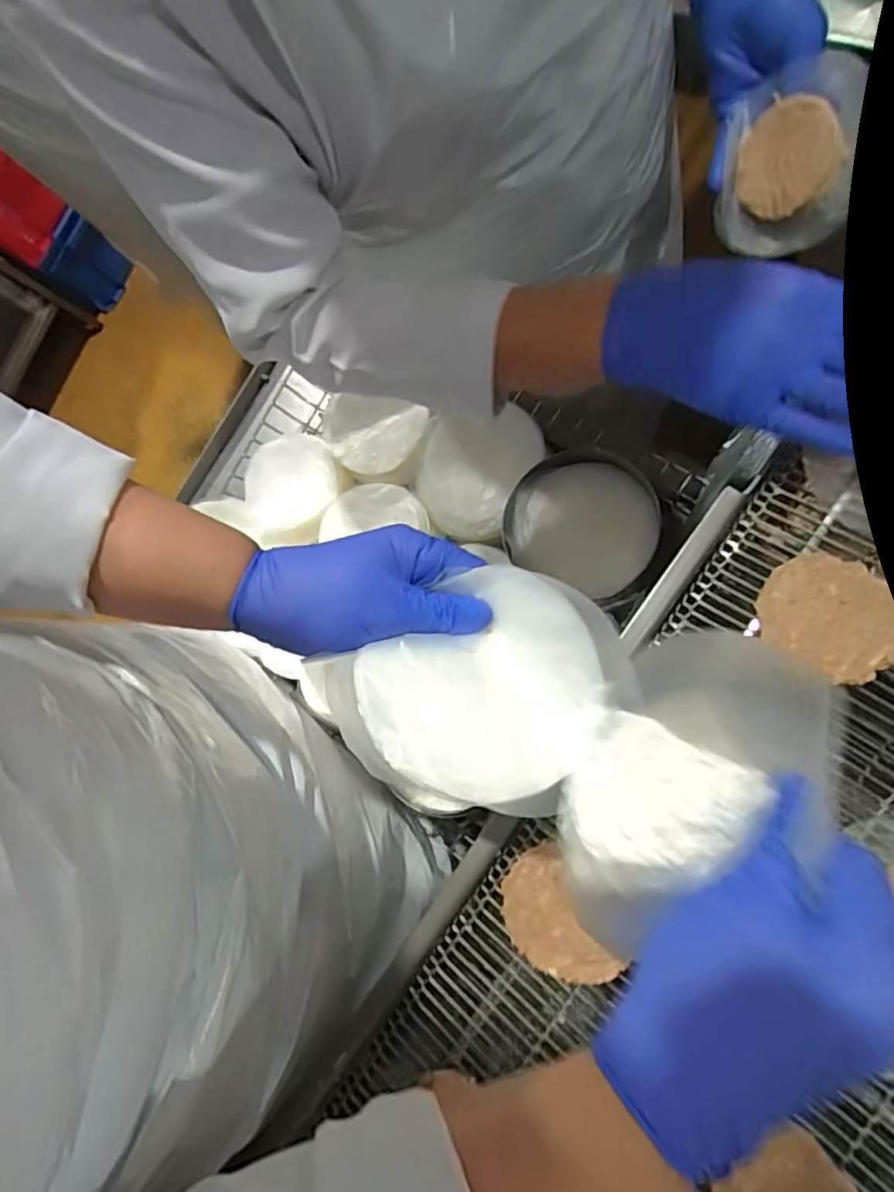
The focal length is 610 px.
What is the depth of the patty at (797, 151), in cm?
45.7
